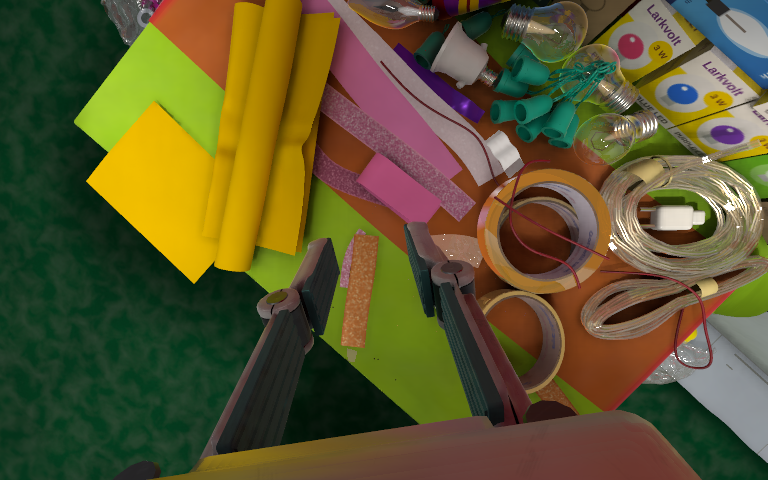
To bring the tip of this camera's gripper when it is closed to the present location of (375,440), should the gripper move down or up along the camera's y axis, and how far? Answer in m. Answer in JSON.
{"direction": "down", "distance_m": 0.022}

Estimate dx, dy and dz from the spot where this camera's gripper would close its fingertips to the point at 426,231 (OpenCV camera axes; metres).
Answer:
(0.030, -0.017, -0.004)

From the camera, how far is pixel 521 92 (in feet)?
0.904

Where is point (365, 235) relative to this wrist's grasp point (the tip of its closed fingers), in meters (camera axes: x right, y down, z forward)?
(-0.010, -0.017, 0.130)

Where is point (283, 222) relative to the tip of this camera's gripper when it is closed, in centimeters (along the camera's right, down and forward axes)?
(-8.6, -2.9, 12.1)

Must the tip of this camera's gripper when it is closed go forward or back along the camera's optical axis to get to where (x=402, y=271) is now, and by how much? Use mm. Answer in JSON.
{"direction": "forward", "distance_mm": 133}

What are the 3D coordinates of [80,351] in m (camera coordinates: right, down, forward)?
(-0.749, 0.275, 0.784)

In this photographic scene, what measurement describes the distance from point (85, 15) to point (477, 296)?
1.054 meters

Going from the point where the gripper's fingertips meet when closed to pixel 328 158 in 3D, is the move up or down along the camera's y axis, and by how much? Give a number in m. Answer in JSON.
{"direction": "up", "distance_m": 0.089}

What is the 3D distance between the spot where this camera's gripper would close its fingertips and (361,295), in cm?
14.1

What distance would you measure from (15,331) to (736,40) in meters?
1.325

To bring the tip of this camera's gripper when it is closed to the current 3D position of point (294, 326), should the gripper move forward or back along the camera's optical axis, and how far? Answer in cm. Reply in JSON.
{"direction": "back", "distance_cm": 4.8}

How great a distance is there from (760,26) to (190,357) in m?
0.998

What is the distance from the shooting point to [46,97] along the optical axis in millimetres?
746

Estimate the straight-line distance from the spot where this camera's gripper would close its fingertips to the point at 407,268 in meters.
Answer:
0.137

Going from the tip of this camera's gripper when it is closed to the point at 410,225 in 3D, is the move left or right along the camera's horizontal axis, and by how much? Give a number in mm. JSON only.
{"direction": "right", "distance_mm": 22}

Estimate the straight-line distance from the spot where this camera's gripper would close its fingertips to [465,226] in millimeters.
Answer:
155

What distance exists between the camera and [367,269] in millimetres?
304

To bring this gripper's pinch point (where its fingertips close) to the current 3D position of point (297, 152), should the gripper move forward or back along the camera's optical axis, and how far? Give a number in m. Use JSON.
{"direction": "forward", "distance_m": 0.102}

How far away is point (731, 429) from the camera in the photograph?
74.1cm
